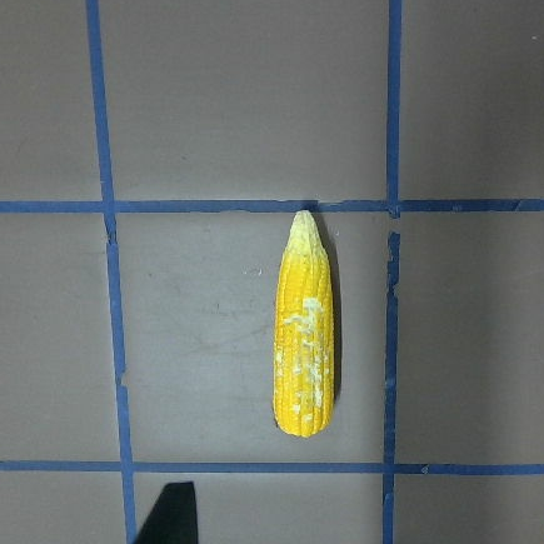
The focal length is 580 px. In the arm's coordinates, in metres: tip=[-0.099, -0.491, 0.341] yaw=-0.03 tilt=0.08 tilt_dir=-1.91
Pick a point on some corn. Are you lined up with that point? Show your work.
Corn: at (304, 309)
Spot straight below the gripper: (347, 282)
Gap right in the image ≈ -0.035 m
Gap up in the image ≈ -0.014 m
Image right, in the arm's axes = (cos(yaw), sin(yaw)) = (cos(-0.03), sin(-0.03)) = (1.000, -0.030)
Image up, in the arm's axes = (-sin(yaw), cos(yaw)) = (0.030, 1.000)
Move = gap right * image right + gap up * image up = -0.035 * (1.000, -0.030) + (-0.014) * (0.030, 1.000) = (-0.035, -0.013) m
New position = tip + move = (-0.099, -0.491) + (-0.035, -0.013) = (-0.134, -0.504) m
Distance to move = sqrt((-0.035)^2 + (-0.013)^2) = 0.037 m
Lined up (within 0.02 m)? 0.037 >= 0.02, so no
